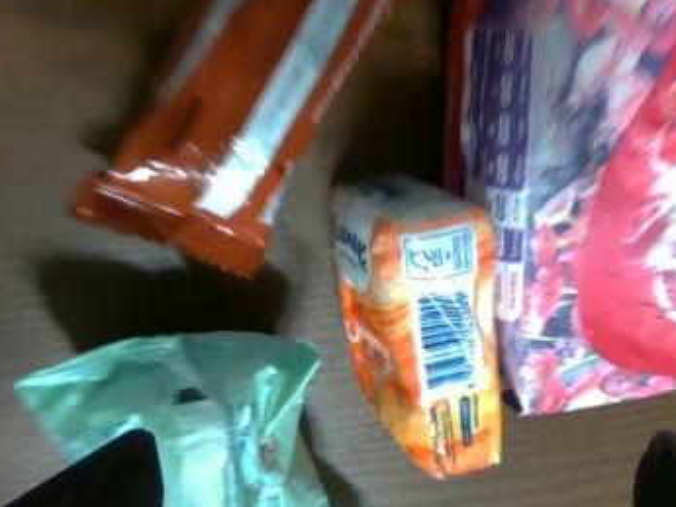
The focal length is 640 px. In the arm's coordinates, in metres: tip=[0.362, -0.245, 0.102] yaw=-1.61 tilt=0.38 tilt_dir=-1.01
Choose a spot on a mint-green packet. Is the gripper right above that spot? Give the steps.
Mint-green packet: pixel (130, 386)
Going straight down, the gripper lands at: (281, 268)
Error right in the picture ≈ -0.043 m
Error up in the picture ≈ -0.019 m
Picture right, in the arm's axes = (cos(yaw), sin(yaw)) = (cos(-1.61), sin(-1.61)) = (-0.039, -0.999)
Picture up, in the arm's axes = (-sin(yaw), cos(yaw)) = (0.999, -0.039)
Move = error right * picture right + error up * picture up = -0.043 * (-0.039, -0.999) + (-0.019) * (0.999, -0.039) = (-0.017, 0.044) m
Goal = tip + move = (0.362, -0.245) + (-0.017, 0.044) = (0.345, -0.201) m
Distance to move = sqrt((-0.017)^2 + 0.044^2) = 0.047 m
Lined up (within 0.02 m)? 0.047 >= 0.02, so no
